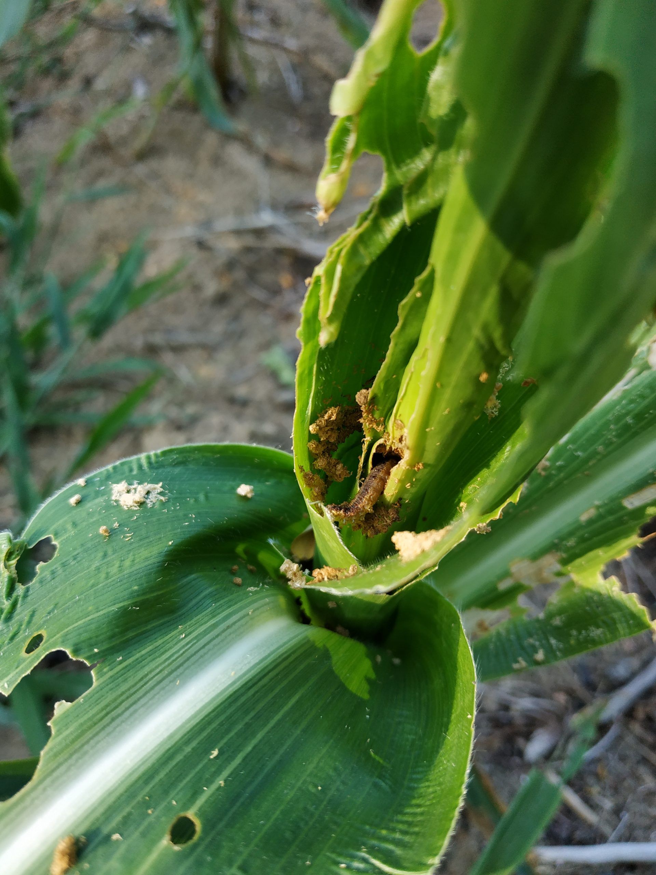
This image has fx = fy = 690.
From this vantage point, how far off is the spot at pixel (x=203, y=550)? ~22.4 centimeters
how about the grass blade seen at (x=112, y=422), is it farther than 24 centimeters from the camera Yep
How far is the spot at pixel (x=623, y=17) from where the picture was taken? ~12.0 centimeters
